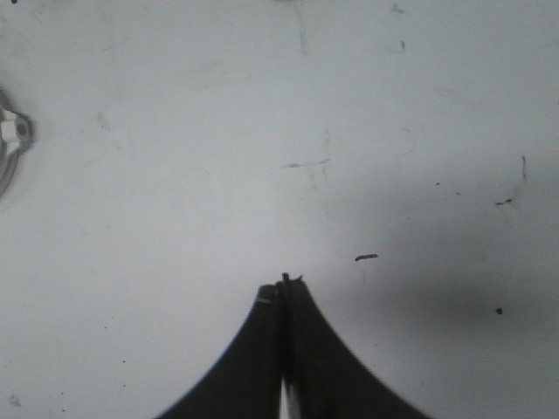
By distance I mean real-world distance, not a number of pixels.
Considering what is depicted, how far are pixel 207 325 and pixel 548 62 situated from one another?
0.295m

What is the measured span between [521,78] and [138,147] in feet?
0.899

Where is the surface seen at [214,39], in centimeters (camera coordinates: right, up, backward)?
(-4.6, 11.9, -32.1)

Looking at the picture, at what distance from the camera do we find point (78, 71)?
13.23 inches

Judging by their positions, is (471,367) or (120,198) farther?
(120,198)

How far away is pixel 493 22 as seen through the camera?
11.54 inches

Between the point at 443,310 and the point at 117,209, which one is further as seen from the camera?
the point at 117,209

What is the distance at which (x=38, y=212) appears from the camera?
33.6 cm

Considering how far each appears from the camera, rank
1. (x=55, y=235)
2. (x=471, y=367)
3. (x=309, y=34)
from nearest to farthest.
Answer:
(x=471, y=367) → (x=309, y=34) → (x=55, y=235)

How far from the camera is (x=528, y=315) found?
283 mm

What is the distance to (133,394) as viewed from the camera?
318mm

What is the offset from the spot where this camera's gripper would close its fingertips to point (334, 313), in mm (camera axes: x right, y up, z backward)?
(37, -48, -184)

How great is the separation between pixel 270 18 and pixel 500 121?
17.6 centimetres

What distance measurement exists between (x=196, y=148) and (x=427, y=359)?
0.717 feet

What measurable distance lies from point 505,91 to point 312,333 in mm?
270

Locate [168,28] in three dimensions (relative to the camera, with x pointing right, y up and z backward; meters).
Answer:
(-0.082, 0.129, -0.327)

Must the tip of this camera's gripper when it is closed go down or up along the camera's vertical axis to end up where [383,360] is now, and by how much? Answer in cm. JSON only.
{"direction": "down", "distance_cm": 7.8}

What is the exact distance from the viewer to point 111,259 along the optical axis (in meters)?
0.326

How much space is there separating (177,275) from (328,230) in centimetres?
11.6

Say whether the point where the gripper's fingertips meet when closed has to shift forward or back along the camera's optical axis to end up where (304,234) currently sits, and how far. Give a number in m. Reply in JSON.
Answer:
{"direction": "forward", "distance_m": 0.190}

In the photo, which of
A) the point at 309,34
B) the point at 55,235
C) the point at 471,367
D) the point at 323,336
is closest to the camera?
the point at 323,336

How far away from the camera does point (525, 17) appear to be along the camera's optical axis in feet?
0.952

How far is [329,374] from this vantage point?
0.072 m

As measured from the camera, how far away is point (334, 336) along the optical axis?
86 mm

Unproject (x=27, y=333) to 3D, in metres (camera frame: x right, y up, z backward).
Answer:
(-0.191, -0.102, -0.332)

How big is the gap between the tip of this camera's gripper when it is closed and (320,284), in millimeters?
191

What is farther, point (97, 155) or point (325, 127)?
point (97, 155)
